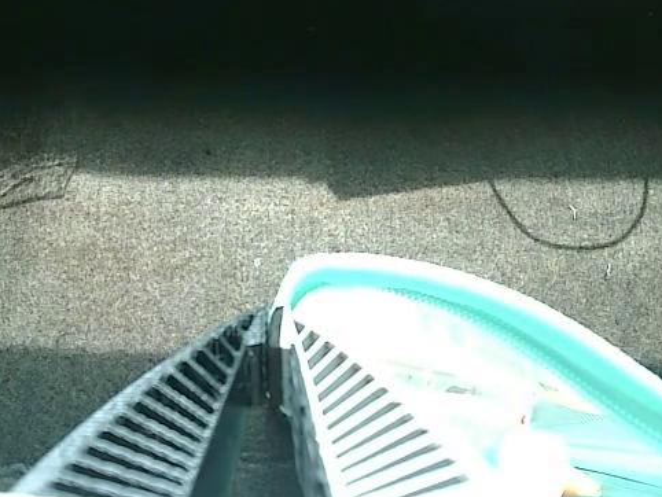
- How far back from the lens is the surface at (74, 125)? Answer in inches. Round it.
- 10 inches
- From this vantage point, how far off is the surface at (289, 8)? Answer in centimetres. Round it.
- 26 centimetres
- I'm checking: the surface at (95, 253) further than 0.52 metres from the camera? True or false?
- false
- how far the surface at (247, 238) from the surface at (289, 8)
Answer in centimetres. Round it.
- 10 centimetres
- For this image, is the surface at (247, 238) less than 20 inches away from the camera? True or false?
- true
